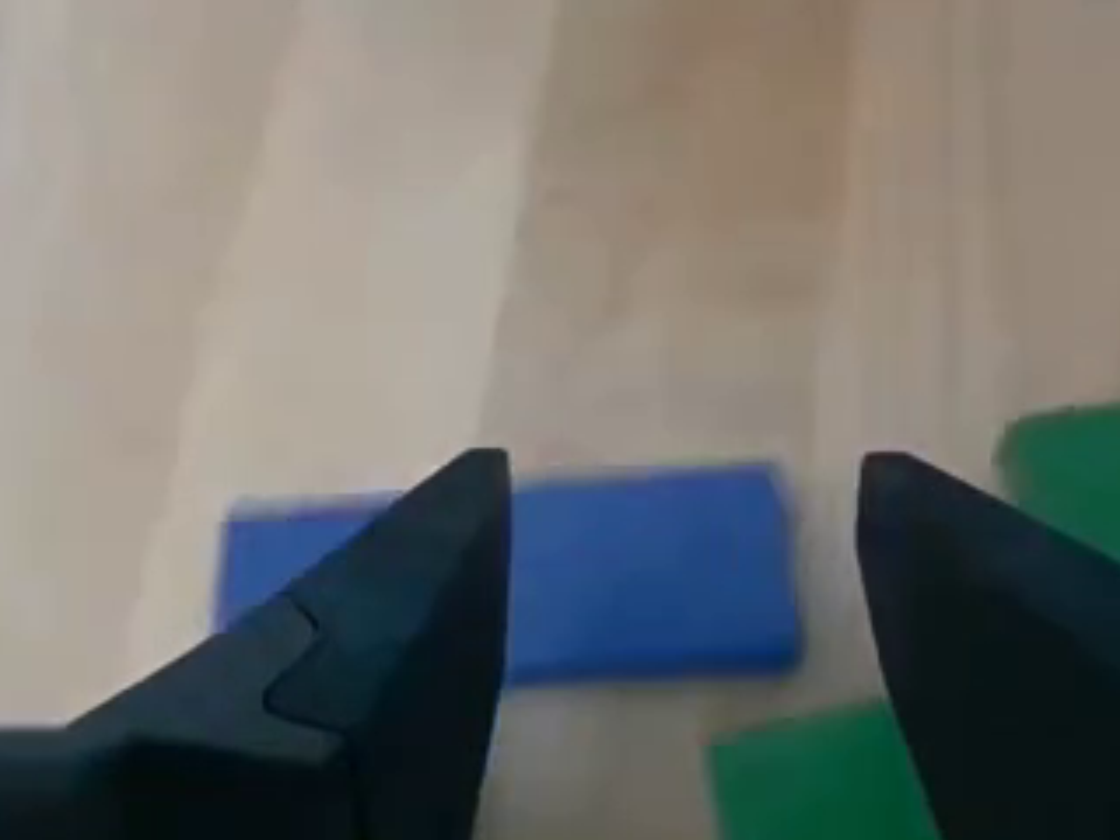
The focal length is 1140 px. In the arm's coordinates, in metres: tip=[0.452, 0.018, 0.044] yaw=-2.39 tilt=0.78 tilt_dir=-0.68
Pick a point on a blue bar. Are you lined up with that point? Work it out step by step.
Blue bar: at (628, 579)
Going straight down, the gripper lands at: (702, 589)
Offset right in the picture ≈ -0.009 m
Offset up in the picture ≈ 0.001 m
Picture right, in the arm's axes = (cos(yaw), sin(yaw)) = (cos(-2.39), sin(-2.39)) = (-0.731, -0.683)
Picture up, in the arm's axes = (-sin(yaw), cos(yaw)) = (0.683, -0.731)
Move = offset right * picture right + offset up * picture up = -0.009 * (-0.731, -0.683) + 0.001 * (0.683, -0.731) = (0.007, 0.005) m
New position = tip + move = (0.452, 0.018) + (0.007, 0.005) = (0.459, 0.023) m
Distance to move = sqrt(0.007^2 + 0.005^2) = 0.009 m
Lined up (within 0.02 m)? 0.009 < 0.02, so yes
